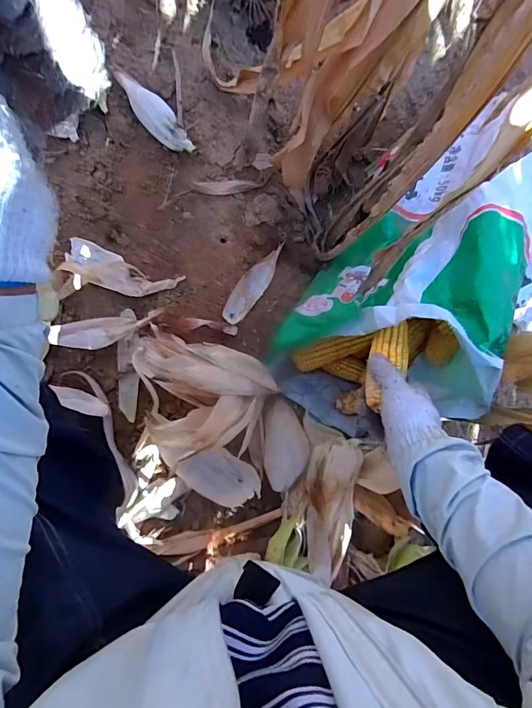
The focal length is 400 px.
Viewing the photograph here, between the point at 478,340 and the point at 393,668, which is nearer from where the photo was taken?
the point at 393,668

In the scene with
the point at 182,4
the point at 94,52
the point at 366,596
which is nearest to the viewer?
the point at 94,52

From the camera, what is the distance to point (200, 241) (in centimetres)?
76.6

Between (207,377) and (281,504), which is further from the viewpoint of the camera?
(281,504)

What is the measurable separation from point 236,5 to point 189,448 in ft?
3.151

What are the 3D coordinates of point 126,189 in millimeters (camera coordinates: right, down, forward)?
(-261, -307, 752)

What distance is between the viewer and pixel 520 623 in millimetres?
302

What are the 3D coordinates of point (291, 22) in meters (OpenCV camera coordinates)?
(0.034, -0.444, 0.538)

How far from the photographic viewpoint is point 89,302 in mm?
725

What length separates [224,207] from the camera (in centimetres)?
76.5

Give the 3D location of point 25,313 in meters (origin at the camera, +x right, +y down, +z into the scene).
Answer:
(-0.124, -0.021, 0.208)

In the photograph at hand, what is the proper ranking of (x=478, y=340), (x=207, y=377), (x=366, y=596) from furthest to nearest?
(x=207, y=377) > (x=478, y=340) > (x=366, y=596)

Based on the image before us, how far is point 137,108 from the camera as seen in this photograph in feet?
2.517

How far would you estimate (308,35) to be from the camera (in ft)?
1.640

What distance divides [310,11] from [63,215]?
1.642 ft

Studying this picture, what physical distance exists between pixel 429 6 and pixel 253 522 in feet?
2.518

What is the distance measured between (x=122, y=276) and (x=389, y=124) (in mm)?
687

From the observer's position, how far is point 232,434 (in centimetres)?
64.2

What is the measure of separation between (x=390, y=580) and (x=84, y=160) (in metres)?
0.815

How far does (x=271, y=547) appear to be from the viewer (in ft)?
2.252

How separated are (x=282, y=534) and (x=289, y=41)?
2.478ft

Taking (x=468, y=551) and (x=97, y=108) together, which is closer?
(x=468, y=551)

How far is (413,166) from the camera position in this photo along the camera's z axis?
0.471 m
